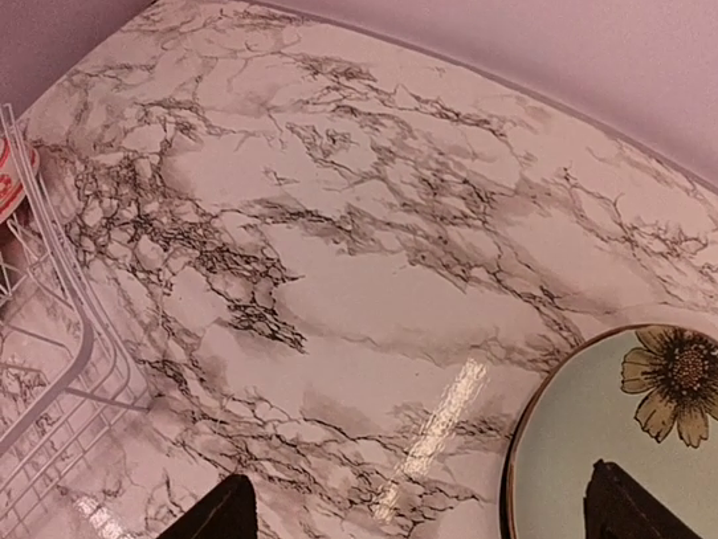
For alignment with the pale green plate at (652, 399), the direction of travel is right.
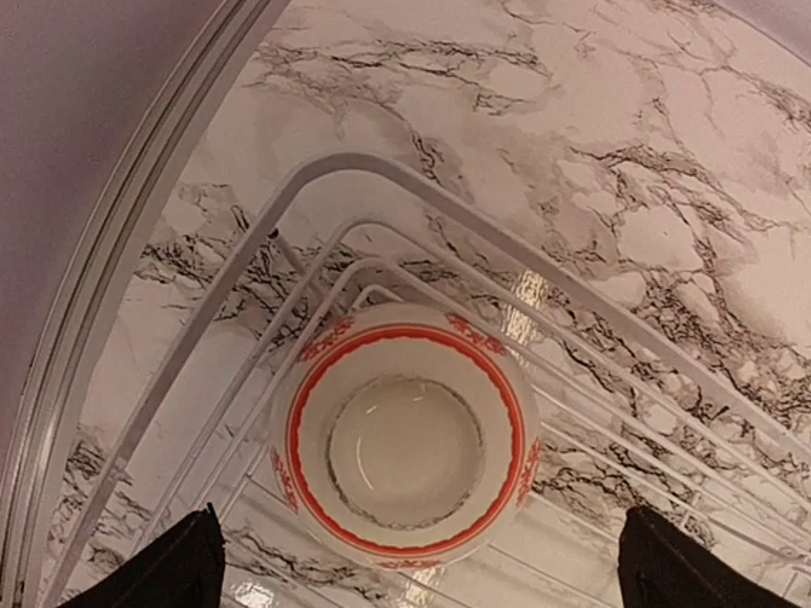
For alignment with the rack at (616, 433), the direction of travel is right.
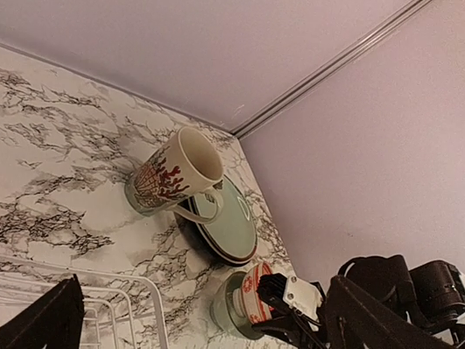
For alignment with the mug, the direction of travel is left.
